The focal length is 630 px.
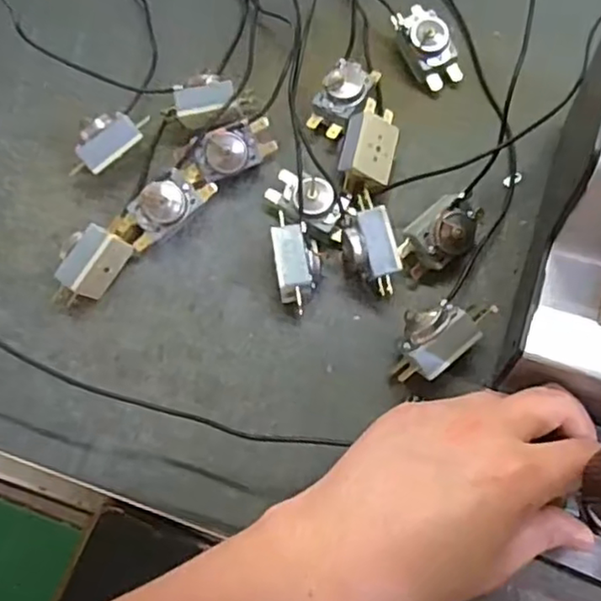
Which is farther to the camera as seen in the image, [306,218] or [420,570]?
[306,218]

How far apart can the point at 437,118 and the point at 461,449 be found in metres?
0.237

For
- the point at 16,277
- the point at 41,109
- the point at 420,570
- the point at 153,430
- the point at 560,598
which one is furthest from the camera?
the point at 41,109

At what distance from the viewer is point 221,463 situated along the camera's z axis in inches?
13.68

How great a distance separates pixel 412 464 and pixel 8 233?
0.977ft

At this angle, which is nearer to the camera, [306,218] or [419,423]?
[419,423]

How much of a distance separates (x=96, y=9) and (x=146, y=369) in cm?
27.0

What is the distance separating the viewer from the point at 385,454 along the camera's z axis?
261mm

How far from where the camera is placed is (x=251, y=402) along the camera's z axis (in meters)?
0.357

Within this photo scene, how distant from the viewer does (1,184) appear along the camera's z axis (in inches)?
16.84

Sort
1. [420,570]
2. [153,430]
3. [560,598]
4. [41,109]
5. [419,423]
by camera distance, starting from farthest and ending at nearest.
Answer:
1. [41,109]
2. [153,430]
3. [560,598]
4. [419,423]
5. [420,570]

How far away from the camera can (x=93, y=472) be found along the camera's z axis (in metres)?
0.360

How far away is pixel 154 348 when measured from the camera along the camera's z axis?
0.376 meters

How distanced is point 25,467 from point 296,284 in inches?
7.68

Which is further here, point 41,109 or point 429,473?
point 41,109

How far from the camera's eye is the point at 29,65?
0.468 metres

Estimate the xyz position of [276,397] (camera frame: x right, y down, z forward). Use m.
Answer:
(-0.013, 0.053, 0.356)

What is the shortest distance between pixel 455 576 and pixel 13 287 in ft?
0.999

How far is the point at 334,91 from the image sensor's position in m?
0.393

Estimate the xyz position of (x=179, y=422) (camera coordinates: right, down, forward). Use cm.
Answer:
(-6.4, 6.6, 35.2)

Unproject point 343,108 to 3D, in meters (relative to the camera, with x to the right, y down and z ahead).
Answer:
(0.027, -0.122, 0.394)

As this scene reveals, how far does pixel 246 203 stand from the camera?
401 mm

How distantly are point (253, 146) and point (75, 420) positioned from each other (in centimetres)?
18.9
